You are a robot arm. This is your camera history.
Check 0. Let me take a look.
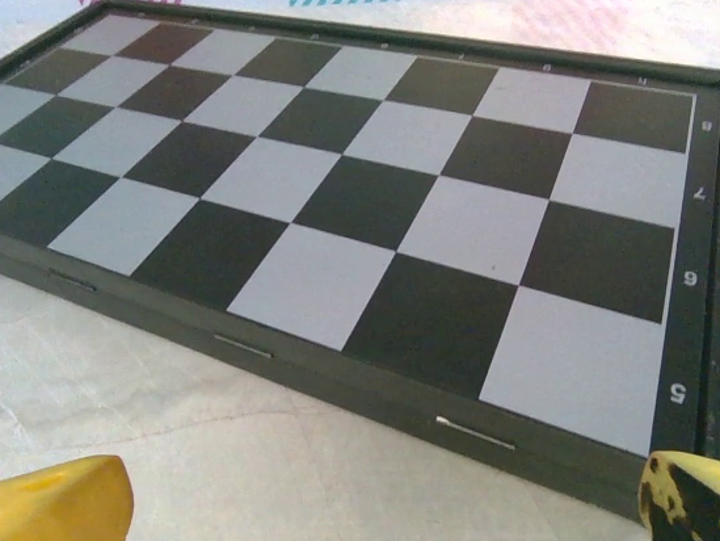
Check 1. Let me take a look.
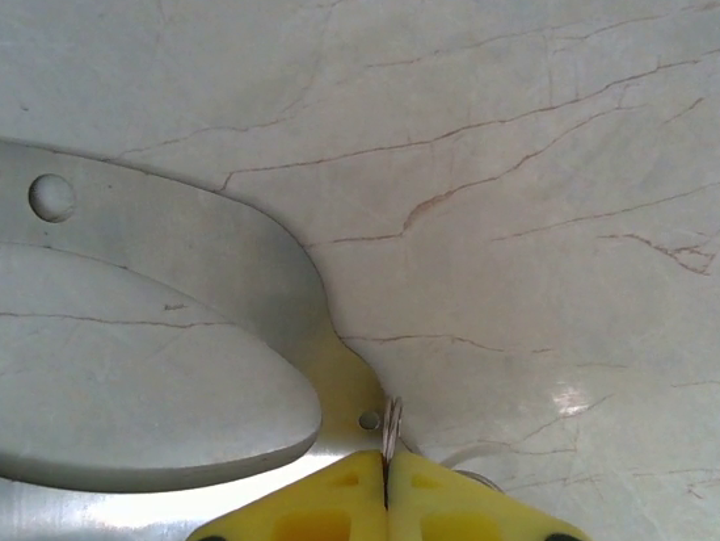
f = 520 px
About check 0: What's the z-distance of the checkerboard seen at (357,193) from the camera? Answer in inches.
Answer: 7.4 inches.
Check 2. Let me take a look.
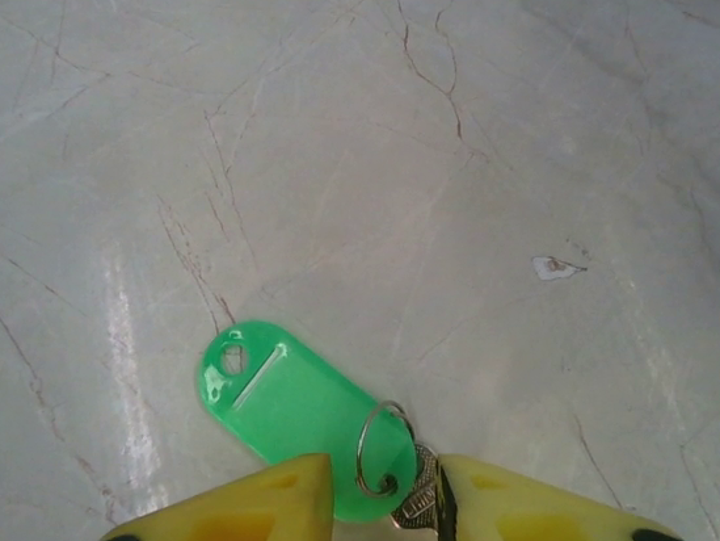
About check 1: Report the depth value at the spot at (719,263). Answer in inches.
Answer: 3.8 inches.
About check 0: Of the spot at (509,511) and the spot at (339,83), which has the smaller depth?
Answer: The spot at (509,511).
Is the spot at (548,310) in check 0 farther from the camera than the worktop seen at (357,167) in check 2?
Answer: Yes.
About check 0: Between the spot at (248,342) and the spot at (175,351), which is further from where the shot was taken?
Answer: The spot at (175,351).
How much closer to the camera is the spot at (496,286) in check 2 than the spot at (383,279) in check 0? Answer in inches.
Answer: 2.0 inches.
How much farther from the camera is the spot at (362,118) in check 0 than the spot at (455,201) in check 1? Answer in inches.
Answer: 4.8 inches.
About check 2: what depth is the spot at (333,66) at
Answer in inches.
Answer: 5.0 inches.
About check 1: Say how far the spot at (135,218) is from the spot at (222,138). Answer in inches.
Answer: 0.9 inches.
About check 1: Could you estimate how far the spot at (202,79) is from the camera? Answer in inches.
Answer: 3.7 inches.
